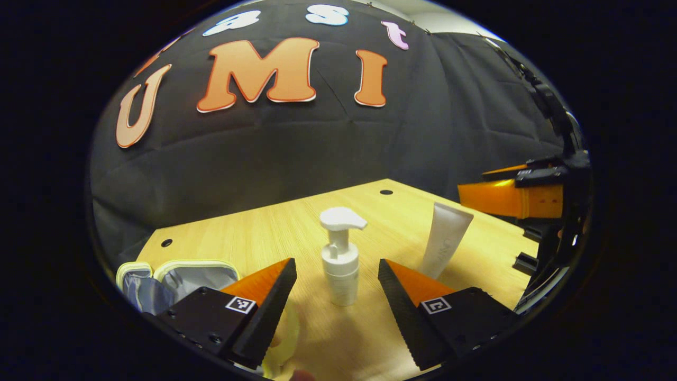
farther from camera: point [287, 289] than point [329, 84]?
Options: Yes | No
No

farther from camera: point [405, 281] than point [202, 142]?
Options: Yes | No
No

farther from camera: point [334, 242] than point [313, 107]?
Options: Yes | No
No

What's the distance between point [349, 83] and point [202, 142]?
Options: 26 cm | 55 cm | 13 cm
55 cm

